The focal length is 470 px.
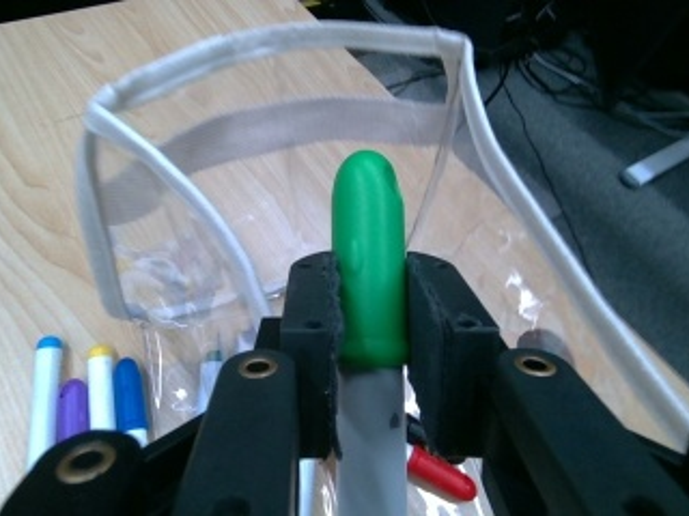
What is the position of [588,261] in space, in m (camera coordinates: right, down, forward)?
(0.670, 0.009, 1.301)

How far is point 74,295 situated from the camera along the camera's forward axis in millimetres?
320

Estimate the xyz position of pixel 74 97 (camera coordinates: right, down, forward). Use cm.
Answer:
(-24.6, -14.6, 41.7)

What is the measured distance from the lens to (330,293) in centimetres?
8.9

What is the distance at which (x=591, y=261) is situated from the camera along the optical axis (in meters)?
1.302

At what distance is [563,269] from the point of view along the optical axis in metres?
0.148

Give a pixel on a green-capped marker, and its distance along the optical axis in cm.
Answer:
(369, 259), 10.8 cm

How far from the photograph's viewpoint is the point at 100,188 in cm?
17.1

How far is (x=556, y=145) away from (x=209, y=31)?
1.338m

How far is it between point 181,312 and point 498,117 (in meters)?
1.479

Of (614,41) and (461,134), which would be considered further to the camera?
(614,41)

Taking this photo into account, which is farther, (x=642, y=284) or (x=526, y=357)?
(x=642, y=284)

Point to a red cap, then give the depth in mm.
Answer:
[438,474], 286 mm

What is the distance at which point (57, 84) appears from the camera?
421 mm

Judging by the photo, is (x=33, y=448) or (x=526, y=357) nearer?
(x=526, y=357)

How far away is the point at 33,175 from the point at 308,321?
1.264ft

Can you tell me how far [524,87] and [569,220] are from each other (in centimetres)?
59.2

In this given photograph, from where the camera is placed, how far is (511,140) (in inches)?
59.49

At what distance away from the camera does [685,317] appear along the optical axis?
125.5cm
